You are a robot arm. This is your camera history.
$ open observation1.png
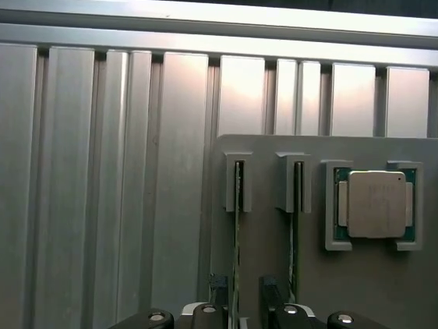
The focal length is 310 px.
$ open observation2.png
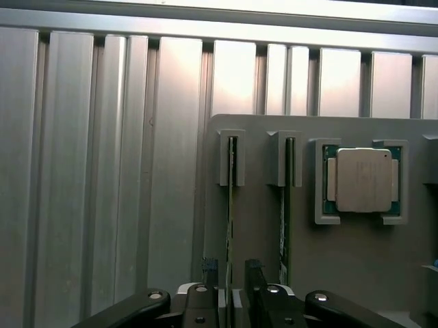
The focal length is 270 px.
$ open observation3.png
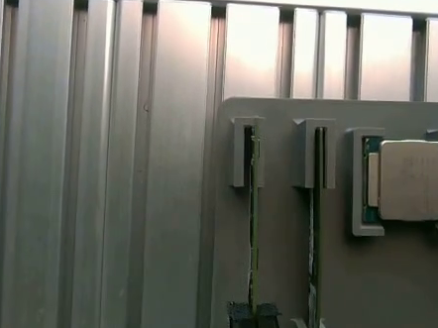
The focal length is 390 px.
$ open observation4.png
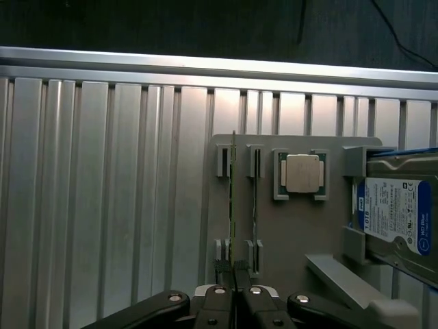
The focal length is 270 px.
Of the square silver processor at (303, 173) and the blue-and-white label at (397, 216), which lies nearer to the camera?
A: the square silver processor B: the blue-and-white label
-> B
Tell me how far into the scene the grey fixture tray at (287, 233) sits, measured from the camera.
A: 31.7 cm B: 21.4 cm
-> A
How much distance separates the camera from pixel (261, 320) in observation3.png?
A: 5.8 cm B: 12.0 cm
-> B
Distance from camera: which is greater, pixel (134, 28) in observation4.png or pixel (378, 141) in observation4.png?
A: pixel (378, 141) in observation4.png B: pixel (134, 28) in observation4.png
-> B
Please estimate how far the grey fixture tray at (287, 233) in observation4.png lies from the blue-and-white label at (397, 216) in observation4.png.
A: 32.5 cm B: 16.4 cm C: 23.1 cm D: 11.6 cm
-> D
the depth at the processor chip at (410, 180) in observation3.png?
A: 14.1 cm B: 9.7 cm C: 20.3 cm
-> C
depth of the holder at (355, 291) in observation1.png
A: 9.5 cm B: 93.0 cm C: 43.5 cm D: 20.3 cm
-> D
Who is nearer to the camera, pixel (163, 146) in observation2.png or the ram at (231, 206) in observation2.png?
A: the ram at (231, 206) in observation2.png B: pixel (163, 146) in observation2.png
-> A
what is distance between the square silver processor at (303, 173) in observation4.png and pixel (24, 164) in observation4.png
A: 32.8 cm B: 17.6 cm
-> A
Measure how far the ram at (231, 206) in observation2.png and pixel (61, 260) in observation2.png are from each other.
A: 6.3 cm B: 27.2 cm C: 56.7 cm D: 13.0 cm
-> D
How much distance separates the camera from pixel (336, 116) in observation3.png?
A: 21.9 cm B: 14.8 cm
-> A
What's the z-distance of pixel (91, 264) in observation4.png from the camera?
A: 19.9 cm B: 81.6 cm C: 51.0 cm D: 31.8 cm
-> D
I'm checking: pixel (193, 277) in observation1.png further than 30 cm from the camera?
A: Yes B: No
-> B
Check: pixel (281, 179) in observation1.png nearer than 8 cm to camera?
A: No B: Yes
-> A
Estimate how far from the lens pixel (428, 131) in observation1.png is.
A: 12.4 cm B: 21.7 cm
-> B
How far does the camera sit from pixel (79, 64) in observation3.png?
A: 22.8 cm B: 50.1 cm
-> A
